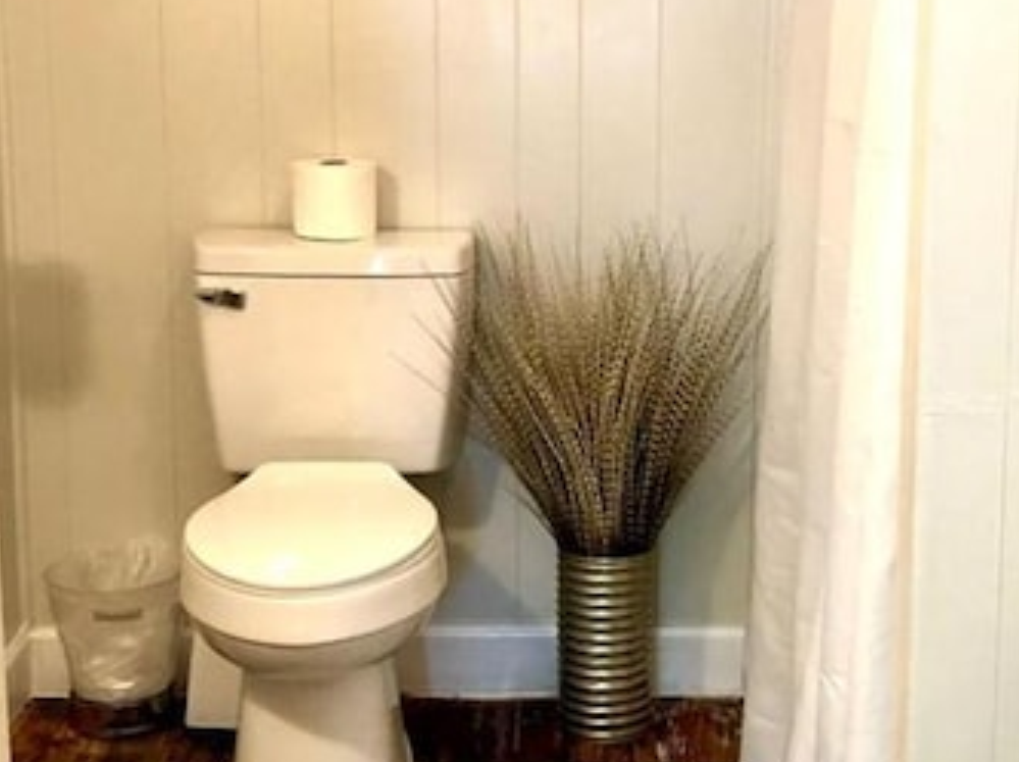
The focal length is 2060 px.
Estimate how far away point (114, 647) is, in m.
3.314
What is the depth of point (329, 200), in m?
3.125
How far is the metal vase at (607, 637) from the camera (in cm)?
322.7
